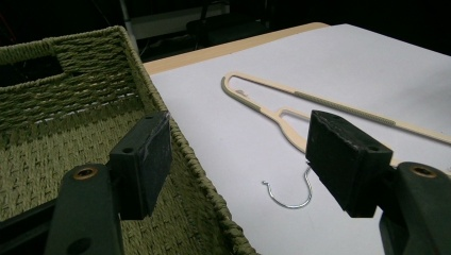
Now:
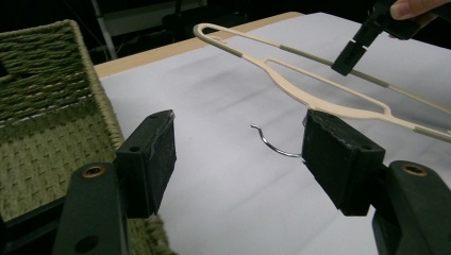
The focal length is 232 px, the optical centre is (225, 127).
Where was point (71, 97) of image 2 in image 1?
[112, 95]
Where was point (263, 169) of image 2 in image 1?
[289, 172]
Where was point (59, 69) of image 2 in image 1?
[104, 69]
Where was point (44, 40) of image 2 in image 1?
[95, 43]
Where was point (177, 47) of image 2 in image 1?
[205, 53]
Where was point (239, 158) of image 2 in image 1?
[267, 160]
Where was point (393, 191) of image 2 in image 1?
on the gripper
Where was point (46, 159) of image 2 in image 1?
[91, 150]
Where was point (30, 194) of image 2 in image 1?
hidden
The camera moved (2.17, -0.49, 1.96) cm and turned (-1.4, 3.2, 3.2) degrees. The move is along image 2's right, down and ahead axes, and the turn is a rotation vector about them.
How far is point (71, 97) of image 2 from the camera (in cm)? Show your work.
Match in image 1: (112, 95)
Lens distortion: small
Corrected for the turn = (112, 95) rotated by (1.4, -3.2, -3.2) degrees = (93, 95)
Shift in x = 93 - 71 = 22 px
Pixels from centre = 93 - 225 = -132 px
Depth = (focal length × move right - pixels from centre × move ahead) / shift = (232 × 2.17 - (-132) × 1.96) / 22 = (503.44 - (-258.72)) / 22 = 762.16 / 22 = 34.6 cm
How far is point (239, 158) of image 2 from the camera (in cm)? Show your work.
Match in image 1: (267, 160)
Lens distortion: small
Corrected for the turn = (267, 160) rotated by (1.4, -3.2, -3.2) degrees = (255, 152)
Shift in x = 255 - 239 = 16 px
Pixels from centre = 255 - 225 = 30 px
Depth = (focal length × move right - pixels from centre × move ahead) / shift = (232 × 2.17 - 30 × 1.96) / 16 = (503.44 - 58.8) / 16 = 444.64 / 16 = 27.8 cm
